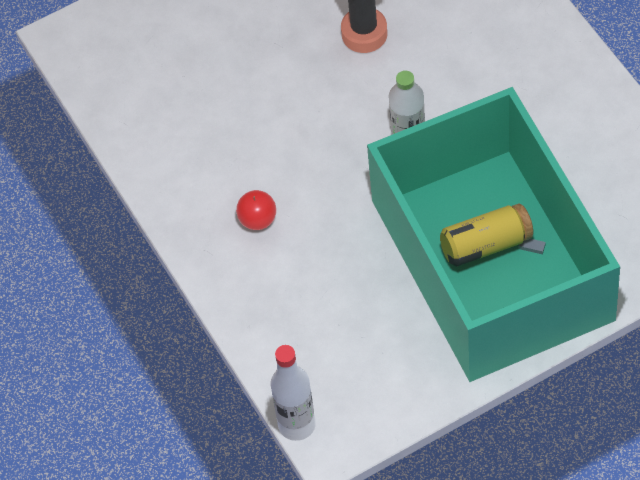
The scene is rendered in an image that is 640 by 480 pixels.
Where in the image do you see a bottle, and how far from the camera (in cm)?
(406, 103), 379.4 cm

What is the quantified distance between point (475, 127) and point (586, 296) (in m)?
0.368

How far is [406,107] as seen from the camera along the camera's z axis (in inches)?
149.55

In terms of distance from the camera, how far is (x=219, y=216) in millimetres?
3854

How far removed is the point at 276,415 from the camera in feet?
11.784

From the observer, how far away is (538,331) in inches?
142.31

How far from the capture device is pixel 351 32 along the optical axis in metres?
3.993

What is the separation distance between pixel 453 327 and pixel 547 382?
0.799 meters

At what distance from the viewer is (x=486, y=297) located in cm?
373.4

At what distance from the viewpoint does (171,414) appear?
172.68 inches

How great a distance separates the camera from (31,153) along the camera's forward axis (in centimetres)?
472.6

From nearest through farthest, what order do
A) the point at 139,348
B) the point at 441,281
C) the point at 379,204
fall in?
the point at 441,281, the point at 379,204, the point at 139,348

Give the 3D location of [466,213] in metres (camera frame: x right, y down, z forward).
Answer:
(0.243, -0.044, 3.821)

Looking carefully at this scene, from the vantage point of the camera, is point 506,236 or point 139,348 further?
point 139,348

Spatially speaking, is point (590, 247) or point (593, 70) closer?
point (590, 247)

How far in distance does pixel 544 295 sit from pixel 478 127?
14.69 inches

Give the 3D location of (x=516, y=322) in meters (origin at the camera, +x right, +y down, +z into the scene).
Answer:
(0.304, 0.128, 3.559)

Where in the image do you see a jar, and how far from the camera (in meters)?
[486,234], 3.710 meters

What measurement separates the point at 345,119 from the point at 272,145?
0.134m
